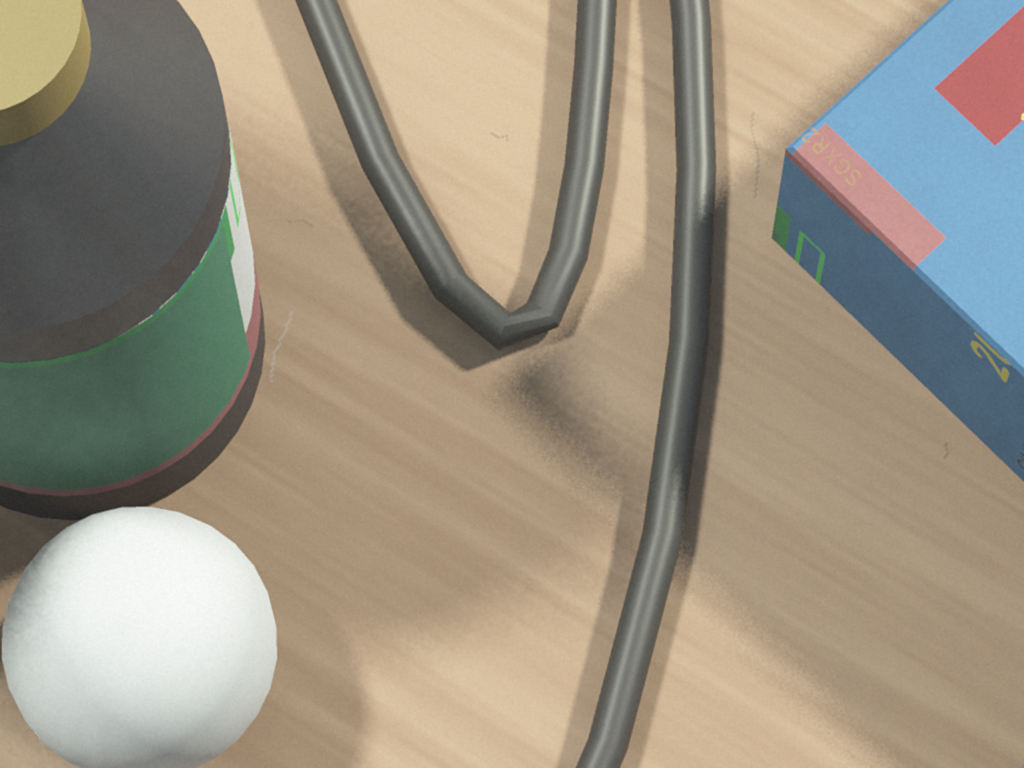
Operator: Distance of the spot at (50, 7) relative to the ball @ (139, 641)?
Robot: Straight line: 5 inches.
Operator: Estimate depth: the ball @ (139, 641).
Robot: Maybe 26 inches.
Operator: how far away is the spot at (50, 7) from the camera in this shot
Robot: 23 inches.
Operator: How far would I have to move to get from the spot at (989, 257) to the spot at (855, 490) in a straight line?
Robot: About 2 inches apart.
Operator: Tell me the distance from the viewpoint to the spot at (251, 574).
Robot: That's 27 inches.
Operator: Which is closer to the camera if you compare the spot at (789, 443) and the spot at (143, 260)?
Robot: The spot at (143, 260) sits closer.
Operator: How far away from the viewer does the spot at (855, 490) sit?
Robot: The camera is 28 inches from the spot at (855, 490).
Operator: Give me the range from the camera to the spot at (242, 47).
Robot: The depth is 29 inches.
